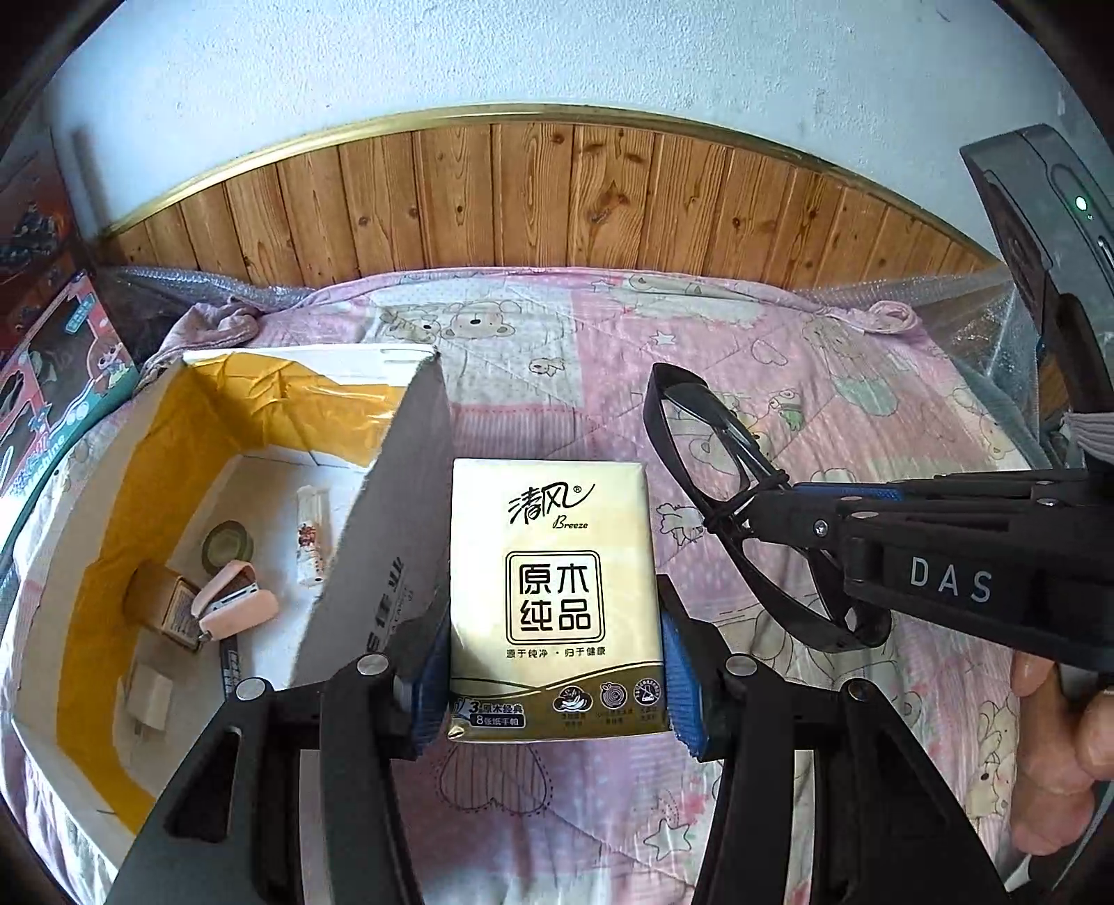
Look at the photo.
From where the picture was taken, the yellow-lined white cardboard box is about 28.3 centimeters away.
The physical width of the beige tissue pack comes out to 4.7 centimeters.
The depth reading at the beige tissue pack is 9.9 centimeters.
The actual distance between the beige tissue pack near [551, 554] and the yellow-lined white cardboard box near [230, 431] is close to 33.5 centimeters.
